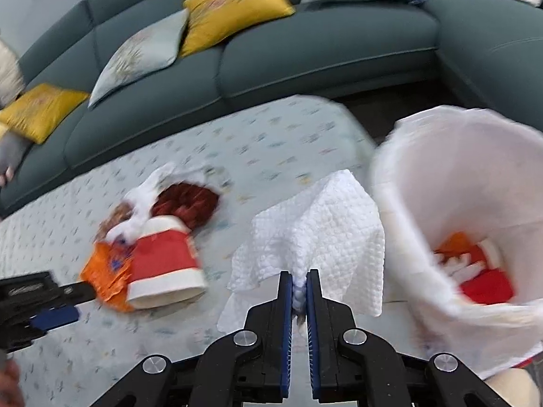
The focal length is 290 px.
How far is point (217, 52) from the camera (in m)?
0.864
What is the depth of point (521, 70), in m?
0.446
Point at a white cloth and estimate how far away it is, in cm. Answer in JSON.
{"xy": [327, 229], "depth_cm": 13.6}
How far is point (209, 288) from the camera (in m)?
0.274
